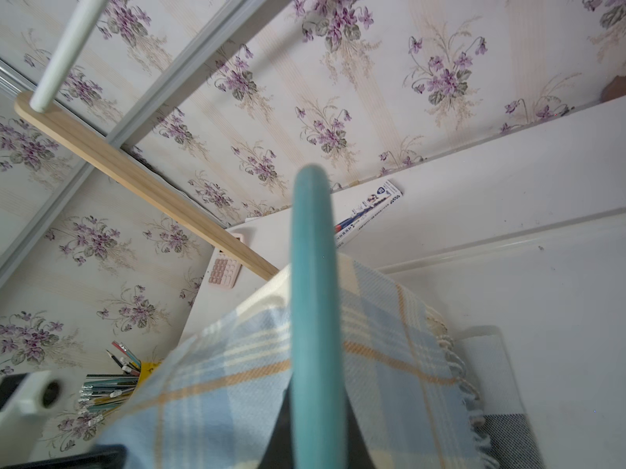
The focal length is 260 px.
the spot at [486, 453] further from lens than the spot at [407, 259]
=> no
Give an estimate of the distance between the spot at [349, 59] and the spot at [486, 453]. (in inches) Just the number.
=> 21.1
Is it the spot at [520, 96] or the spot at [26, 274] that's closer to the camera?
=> spot at [520, 96]
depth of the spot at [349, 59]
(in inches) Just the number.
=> 17.8
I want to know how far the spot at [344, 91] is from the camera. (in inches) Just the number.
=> 19.5
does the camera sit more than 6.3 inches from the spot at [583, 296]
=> yes
